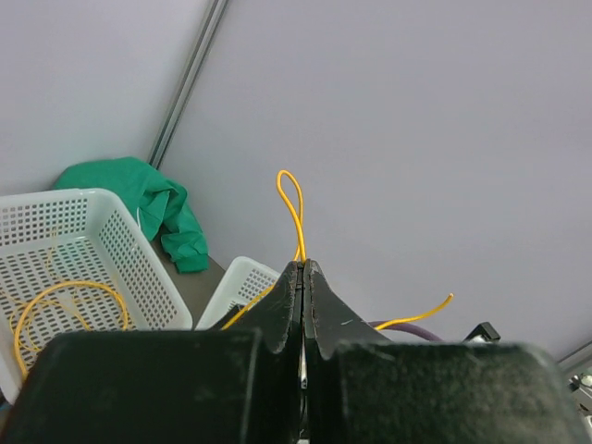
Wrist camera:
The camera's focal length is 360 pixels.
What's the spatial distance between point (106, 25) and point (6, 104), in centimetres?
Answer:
about 21.4cm
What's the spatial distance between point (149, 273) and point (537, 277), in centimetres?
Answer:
about 72.8cm
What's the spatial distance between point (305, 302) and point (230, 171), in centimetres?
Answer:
about 83.8cm
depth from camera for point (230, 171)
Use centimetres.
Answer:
about 90.5cm
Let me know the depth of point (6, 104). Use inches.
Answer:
about 23.0in
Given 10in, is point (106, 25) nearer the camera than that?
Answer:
no
